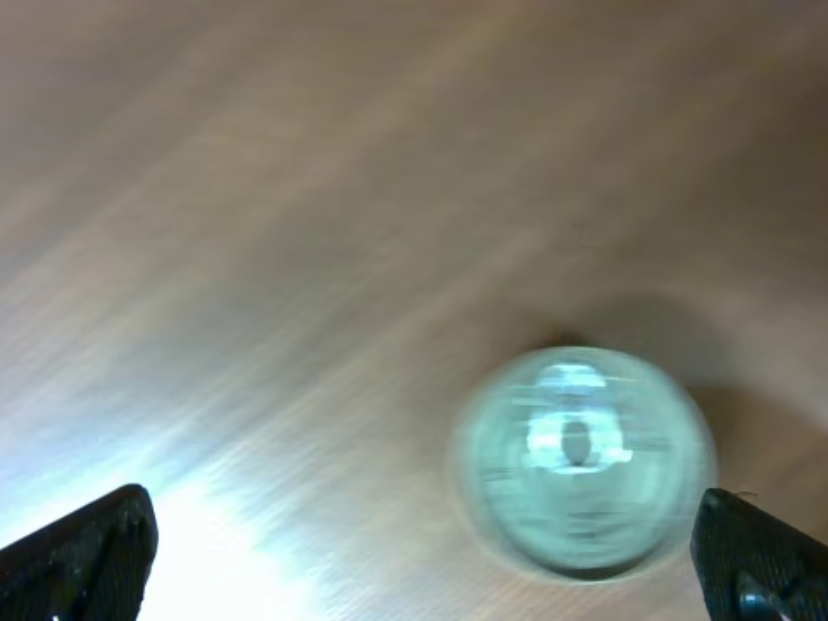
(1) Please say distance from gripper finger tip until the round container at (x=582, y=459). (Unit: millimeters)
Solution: 127 mm
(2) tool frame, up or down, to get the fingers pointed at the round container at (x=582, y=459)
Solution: down
